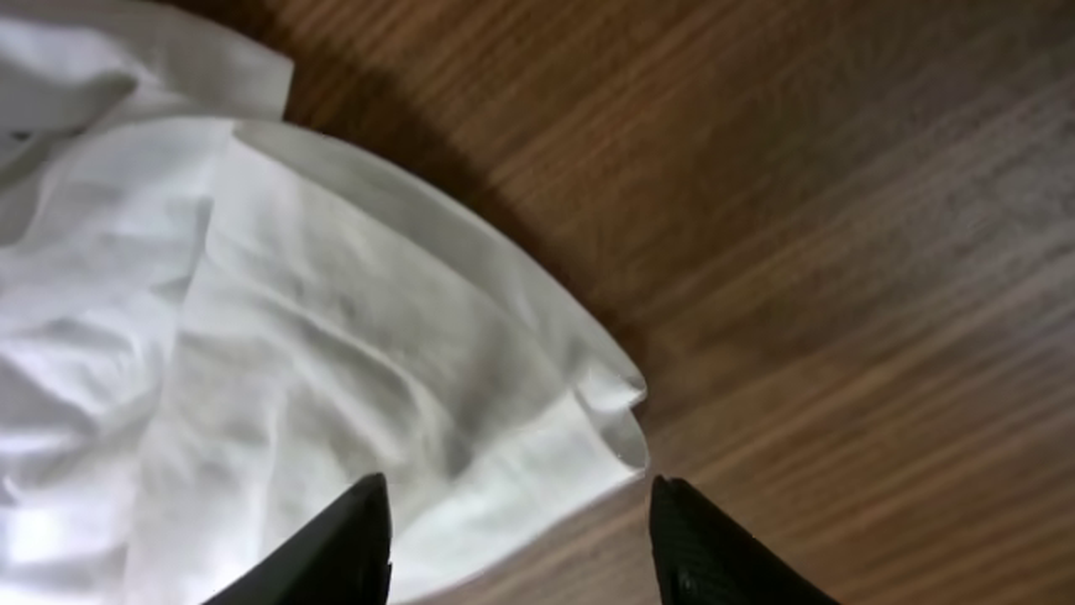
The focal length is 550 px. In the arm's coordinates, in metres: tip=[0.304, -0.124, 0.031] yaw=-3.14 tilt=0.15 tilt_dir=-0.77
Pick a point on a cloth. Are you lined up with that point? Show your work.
Cloth: pixel (613, 419)
Spot straight below the gripper: (547, 407)
Offset right in the image ≈ 0.015 m
Offset up in the image ≈ -0.004 m
Image right, in the arm's axes = (cos(yaw), sin(yaw)) = (cos(-3.14), sin(-3.14)) = (-1.000, -0.002)
Image up, in the arm's axes = (-sin(yaw), cos(yaw)) = (0.002, -1.000)
Move = offset right · image right + offset up · image up = 0.015 · (-1.000, -0.002) + (-0.004) · (0.002, -1.000) = (-0.015, 0.004) m
Target = tip + move = (0.304, -0.124) + (-0.015, 0.004) = (0.289, -0.120) m
Length of the move = √((-0.015)² + 0.004²) = 0.016 m
Lined up (within 0.02 m)? 0.016 < 0.02, so yes
